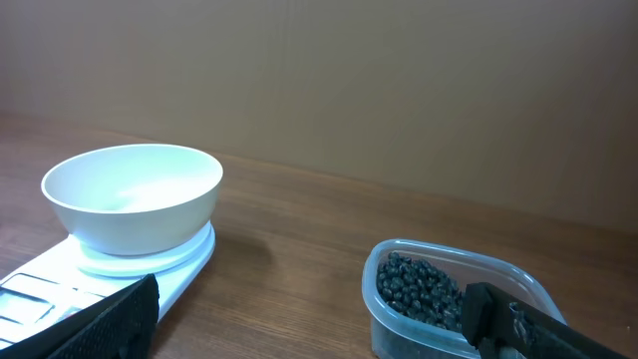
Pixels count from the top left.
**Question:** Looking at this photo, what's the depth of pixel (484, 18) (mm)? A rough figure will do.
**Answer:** 487 millimetres

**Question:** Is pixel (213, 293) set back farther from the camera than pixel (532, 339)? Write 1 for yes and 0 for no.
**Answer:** 1

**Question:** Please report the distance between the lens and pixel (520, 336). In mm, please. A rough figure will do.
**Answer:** 72 millimetres

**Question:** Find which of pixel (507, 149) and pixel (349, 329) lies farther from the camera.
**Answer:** pixel (507, 149)

